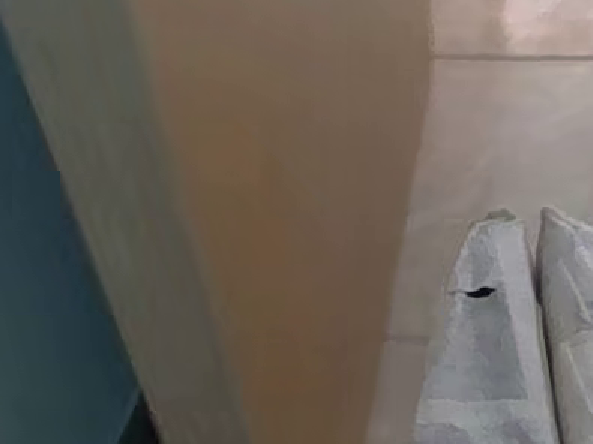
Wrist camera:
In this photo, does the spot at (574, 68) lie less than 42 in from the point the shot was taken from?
no

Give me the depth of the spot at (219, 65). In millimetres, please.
511 mm

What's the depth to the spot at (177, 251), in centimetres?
48.5 cm

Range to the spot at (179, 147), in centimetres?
46.0 cm

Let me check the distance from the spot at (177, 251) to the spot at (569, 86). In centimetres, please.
105.5 cm

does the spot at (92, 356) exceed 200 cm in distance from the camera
no

